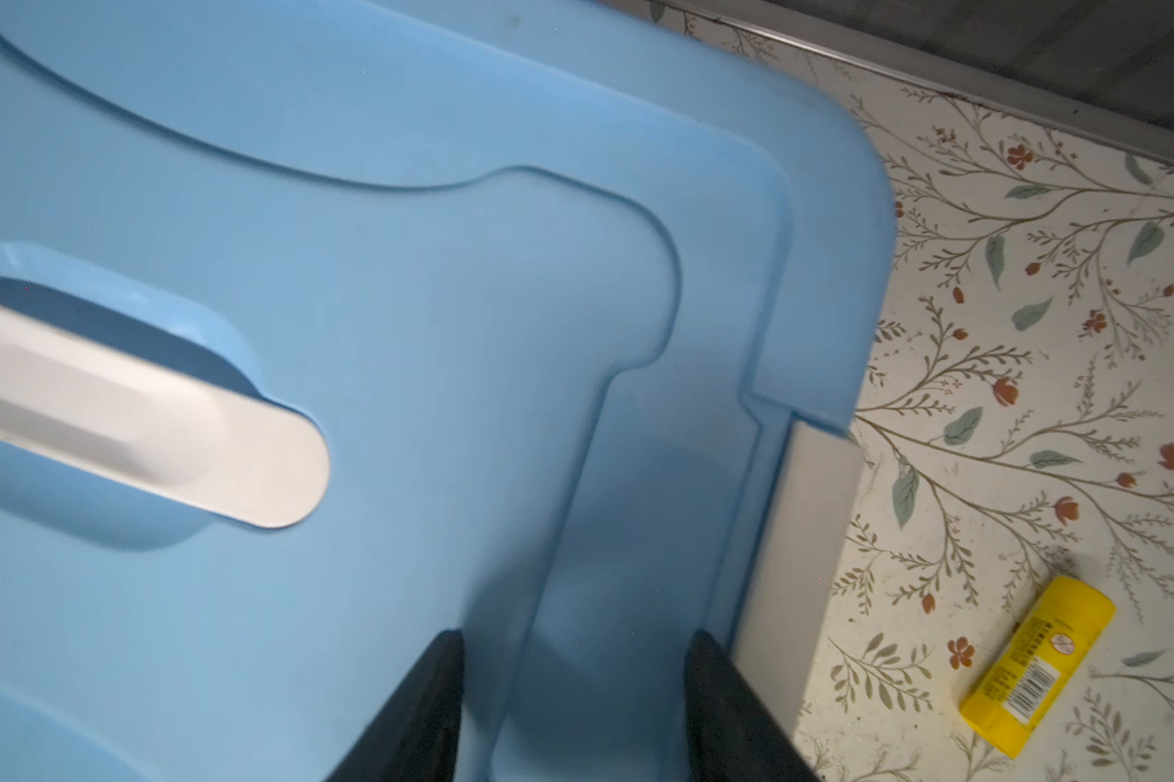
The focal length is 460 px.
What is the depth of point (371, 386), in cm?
10.1
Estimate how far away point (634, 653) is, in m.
0.093
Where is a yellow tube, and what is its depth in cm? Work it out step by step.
Position in the image: (1038, 665)
Opposite edges: (983, 737), (1092, 588)
Size in the image = √((1092 - 983)² + (737 - 588)²) = 185 px
Physical size ≈ 9.8 cm
Depth = focal length × physical size / size in the image = 460 × 9.8 / 185 = 24.4 cm
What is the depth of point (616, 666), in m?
0.093
